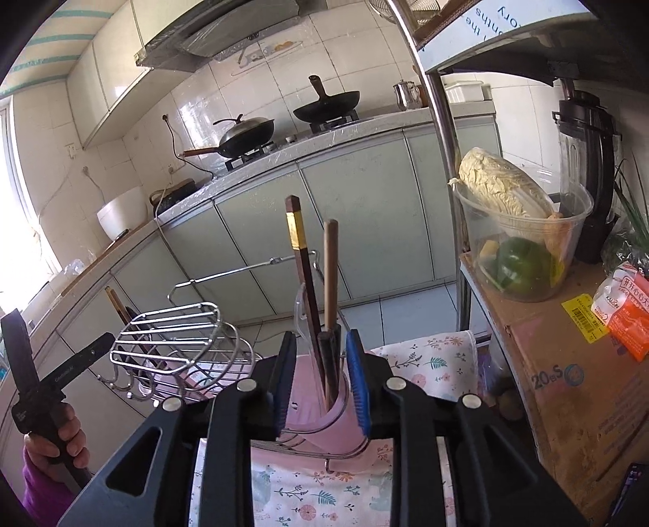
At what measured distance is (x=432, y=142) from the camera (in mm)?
718

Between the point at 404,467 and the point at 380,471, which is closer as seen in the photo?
the point at 404,467

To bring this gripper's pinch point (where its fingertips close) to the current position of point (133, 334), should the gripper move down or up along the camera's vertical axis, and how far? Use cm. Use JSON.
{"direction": "down", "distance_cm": 2.1}

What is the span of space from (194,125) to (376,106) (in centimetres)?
111.2

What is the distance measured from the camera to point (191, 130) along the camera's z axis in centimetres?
124.9

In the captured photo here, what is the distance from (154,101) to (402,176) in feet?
5.358

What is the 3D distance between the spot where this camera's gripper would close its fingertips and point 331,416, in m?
0.062

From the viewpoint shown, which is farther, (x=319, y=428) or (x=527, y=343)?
(x=527, y=343)

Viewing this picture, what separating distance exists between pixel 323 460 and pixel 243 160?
1249 millimetres

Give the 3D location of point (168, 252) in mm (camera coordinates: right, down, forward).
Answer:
(-776, -119, 1088)

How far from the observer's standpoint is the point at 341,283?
1.116 meters

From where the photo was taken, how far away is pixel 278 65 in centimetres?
100.8

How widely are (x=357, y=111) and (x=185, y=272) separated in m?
1.264

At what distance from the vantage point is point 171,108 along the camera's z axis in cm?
115.2

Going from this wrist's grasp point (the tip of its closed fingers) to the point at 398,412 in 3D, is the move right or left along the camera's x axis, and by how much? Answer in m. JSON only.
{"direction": "right", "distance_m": 0.023}

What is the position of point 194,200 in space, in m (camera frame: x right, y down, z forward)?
(-0.545, -0.320, 0.936)

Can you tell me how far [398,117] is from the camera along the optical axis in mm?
685

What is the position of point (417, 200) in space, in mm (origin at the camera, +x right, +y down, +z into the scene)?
(353, -282, 852)

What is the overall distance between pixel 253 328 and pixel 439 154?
4.060 feet

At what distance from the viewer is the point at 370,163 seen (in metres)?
0.799

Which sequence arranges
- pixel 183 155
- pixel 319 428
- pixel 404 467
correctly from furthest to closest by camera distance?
pixel 183 155, pixel 319 428, pixel 404 467

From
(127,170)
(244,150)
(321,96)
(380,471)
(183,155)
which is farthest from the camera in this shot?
(127,170)

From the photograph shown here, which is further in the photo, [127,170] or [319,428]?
[127,170]

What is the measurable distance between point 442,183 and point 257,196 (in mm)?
702

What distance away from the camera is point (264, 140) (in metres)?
1.061

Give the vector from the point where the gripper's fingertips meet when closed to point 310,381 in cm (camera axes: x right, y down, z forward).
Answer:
(-1.0, 4.5, 5.2)

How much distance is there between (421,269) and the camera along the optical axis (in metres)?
1.025
